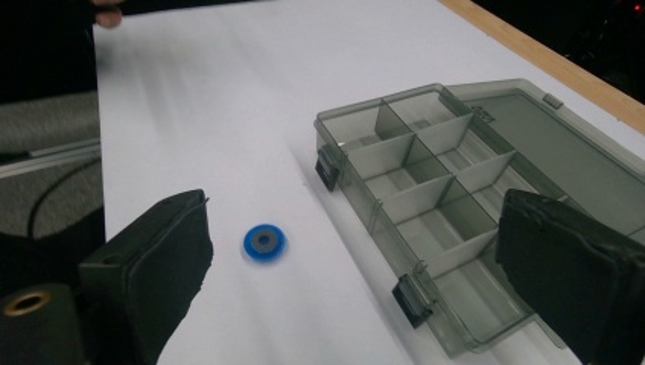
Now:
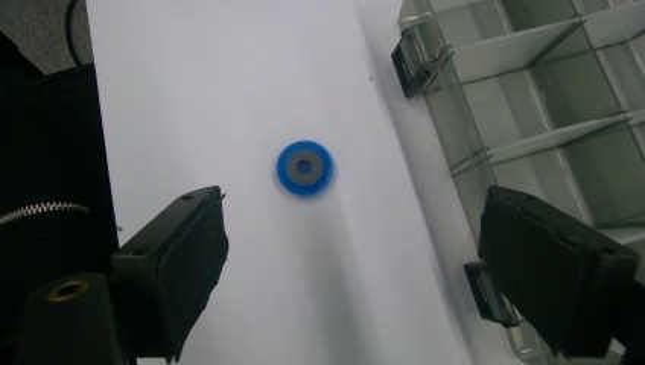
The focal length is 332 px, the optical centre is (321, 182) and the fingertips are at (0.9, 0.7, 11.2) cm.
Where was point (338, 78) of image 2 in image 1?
[281, 185]
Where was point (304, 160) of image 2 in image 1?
[263, 236]
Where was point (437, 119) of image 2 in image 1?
[353, 203]
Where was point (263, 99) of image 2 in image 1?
[230, 203]
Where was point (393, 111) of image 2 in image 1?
[322, 201]
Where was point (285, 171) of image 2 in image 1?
[250, 244]
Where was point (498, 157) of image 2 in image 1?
[397, 218]
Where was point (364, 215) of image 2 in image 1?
[312, 270]
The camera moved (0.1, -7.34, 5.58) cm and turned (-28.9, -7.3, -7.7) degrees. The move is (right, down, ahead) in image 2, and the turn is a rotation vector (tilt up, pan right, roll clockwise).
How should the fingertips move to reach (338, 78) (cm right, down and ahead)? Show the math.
Same point in image 1: (281, 185)
Lens distortion: small
Without the rotation = (281, 185) rotated by (28.9, 7.3, 7.7) degrees = (334, 0)
Parallax in y = 0 - 78 = -78 px
Pixels from centre = 0 - 182 = -182 px
Depth = (focal length × move down - pixels from centre × move ahead) / parallax = (332 × (-7.34) - (-182) × 5.58) / (-78) = (-2436.88 - (-1015.56)) / (-78) = -1421.32 / (-78) = 18.2 cm
Right of the camera = (x - centre x) × depth / focal length = (338 - 321) × 18.2 / 332 = 0.9 cm
Down from the camera = (y - centre y) × depth / focal length = (78 - 182) × 18.2 / 332 = -5.7 cm
From the fingertips = (right, down, depth) - fingertips = (0.9, -5.7, 18.2) - (0.9, 0.7, 11.2) = (0.0, -6.4, 7.0) cm
Between the fingers? no
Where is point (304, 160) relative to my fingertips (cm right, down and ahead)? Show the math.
Same point in image 1: (263, 236)
Lens distortion: small
Without the rotation = (263, 236) rotated by (28.9, 7.3, 7.7) degrees = (310, 58)
Parallax in y = 58 - 160 = -102 px
Pixels from centre = 58 - 182 = -124 px
Depth = (focal length × move down - pixels from centre × move ahead) / parallax = (332 × (-7.34) - (-124) × 5.58) / (-102) = (-2436.88 - (-691.92)) / (-102) = -1744.96 / (-102) = 17.1 cm
Right of the camera = (x - centre x) × depth / focal length = (304 - 321) × 17.1 / 332 = -0.9 cm
Down from the camera = (y - centre y) × depth / focal length = (160 - 182) × 17.1 / 332 = -1.1 cm
From the fingertips = (right, down, depth) - fingertips = (-0.9, -1.1, 17.1) - (0.9, 0.7, 11.2) = (-1.8, -1.8, 5.9) cm
Between the fingers? no
